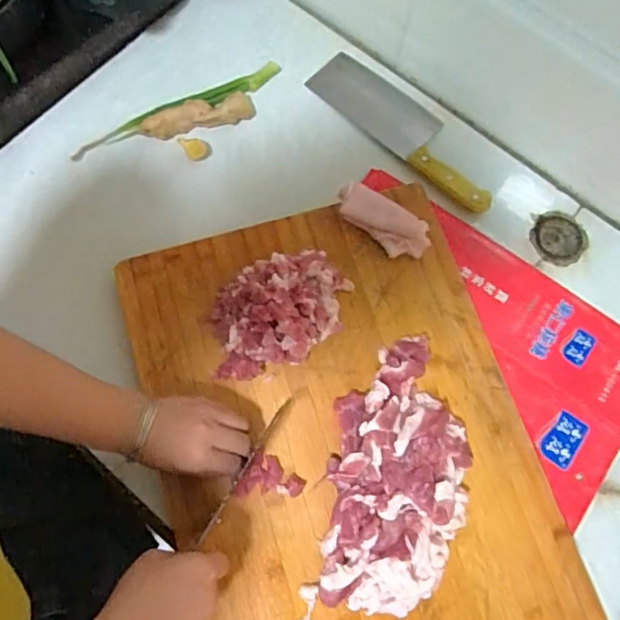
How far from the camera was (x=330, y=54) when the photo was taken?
69.9 cm

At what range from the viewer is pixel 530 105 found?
1.976 feet

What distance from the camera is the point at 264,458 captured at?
52.0 centimetres

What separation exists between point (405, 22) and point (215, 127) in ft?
0.902

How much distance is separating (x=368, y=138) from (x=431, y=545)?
18.74 inches

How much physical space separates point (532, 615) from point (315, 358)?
321 millimetres

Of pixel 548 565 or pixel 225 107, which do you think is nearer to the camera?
pixel 548 565

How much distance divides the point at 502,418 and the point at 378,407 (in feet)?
0.436

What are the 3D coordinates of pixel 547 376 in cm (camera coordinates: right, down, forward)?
(26.7, 7.5, 58.1)

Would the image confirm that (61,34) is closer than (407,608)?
No

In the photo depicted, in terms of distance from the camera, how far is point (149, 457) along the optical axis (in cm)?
45.4

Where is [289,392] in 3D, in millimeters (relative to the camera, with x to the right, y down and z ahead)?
(-22, 86, 541)

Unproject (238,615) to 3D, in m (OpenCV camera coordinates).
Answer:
(-0.066, 0.284, 0.480)

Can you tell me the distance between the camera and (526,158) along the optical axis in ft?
2.161

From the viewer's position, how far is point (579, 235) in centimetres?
63.7

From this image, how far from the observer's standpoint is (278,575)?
19.31 inches

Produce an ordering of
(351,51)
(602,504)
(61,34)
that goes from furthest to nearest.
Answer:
(351,51) → (61,34) → (602,504)

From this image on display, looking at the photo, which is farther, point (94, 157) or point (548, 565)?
point (94, 157)

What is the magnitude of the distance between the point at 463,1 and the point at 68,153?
49.5 centimetres

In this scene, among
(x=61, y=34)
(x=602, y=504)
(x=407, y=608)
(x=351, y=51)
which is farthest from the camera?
(x=351, y=51)

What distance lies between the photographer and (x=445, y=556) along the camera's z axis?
0.486 m

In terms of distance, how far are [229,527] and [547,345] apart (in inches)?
15.70

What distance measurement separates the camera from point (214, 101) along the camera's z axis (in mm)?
658
